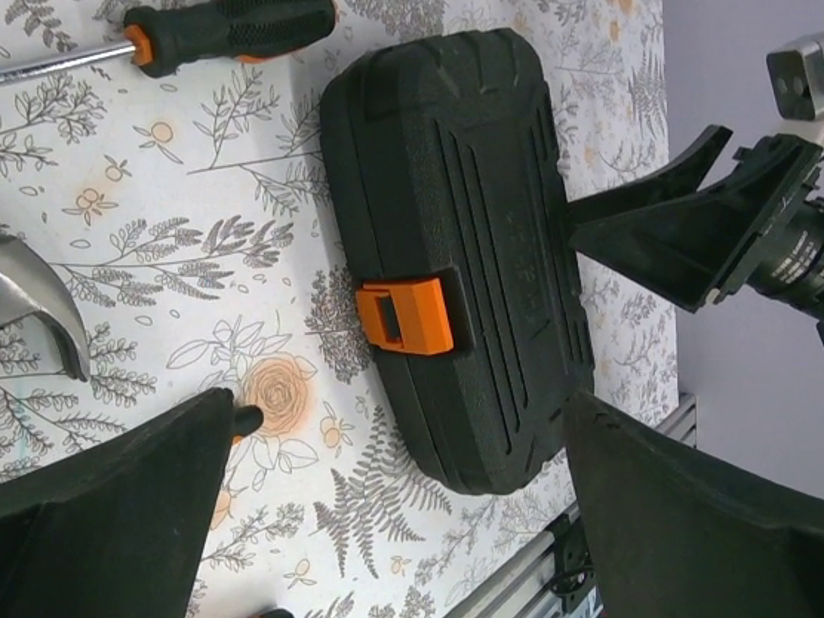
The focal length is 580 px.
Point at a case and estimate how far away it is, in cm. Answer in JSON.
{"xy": [440, 144], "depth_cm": 27.0}
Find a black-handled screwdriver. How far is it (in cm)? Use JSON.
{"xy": [260, 21], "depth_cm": 23.4}
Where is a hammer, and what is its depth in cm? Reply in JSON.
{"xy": [12, 285], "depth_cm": 18.0}
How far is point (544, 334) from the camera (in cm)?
33.8
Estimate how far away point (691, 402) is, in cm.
78.7
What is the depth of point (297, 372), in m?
0.287
